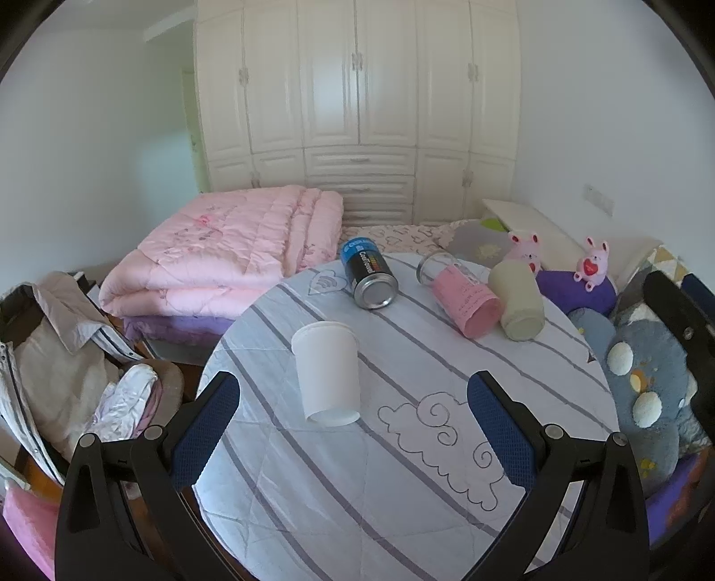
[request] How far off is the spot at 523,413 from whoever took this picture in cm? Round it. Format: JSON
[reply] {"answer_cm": 7}
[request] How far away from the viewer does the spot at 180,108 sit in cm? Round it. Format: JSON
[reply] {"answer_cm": 213}
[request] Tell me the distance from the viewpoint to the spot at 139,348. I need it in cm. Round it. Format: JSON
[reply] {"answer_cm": 100}
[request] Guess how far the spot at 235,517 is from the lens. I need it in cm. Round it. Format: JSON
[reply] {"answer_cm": 16}
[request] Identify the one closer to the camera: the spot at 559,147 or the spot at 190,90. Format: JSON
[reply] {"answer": "spot at 559,147"}
